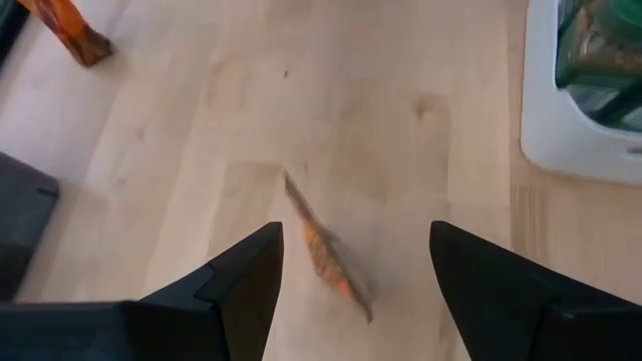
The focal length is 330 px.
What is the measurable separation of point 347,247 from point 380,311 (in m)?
0.051

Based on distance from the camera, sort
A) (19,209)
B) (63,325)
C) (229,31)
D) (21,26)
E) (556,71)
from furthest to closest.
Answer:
1. (21,26)
2. (229,31)
3. (19,209)
4. (556,71)
5. (63,325)

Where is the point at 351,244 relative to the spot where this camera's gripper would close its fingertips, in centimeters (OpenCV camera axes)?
(1.1, 2.7, 14.1)

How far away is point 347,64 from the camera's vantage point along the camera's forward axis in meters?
0.303

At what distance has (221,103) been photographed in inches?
12.08

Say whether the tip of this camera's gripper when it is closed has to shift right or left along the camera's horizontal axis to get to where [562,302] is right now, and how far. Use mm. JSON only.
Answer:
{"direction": "right", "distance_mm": 32}

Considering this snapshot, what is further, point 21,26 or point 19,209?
point 21,26

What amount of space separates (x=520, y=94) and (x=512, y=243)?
127 mm

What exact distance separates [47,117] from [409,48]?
36.8cm

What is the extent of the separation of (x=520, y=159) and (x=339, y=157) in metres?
0.143

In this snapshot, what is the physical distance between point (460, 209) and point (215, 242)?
19.6cm

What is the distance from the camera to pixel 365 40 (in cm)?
30.9

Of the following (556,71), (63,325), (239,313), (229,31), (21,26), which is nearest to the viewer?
(63,325)

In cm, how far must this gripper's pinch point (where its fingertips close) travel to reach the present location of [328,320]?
14.9

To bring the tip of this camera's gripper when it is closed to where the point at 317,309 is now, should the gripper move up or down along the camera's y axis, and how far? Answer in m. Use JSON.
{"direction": "down", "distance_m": 0.073}

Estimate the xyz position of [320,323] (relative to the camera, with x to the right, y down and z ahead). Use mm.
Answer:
(-2, 101, 235)

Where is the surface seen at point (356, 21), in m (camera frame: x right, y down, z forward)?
(0.032, -0.159, 0.317)

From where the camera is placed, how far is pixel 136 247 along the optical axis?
0.272 metres

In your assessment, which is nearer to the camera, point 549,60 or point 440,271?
point 440,271

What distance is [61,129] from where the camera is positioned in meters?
0.321

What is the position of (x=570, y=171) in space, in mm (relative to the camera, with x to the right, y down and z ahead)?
(179, -9, 234)

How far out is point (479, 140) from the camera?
26.3 cm

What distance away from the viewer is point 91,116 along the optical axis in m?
0.322

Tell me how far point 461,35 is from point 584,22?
0.105 m

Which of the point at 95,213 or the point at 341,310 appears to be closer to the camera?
the point at 341,310

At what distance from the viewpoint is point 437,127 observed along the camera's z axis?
272 millimetres

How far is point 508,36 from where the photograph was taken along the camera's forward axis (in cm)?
29.0
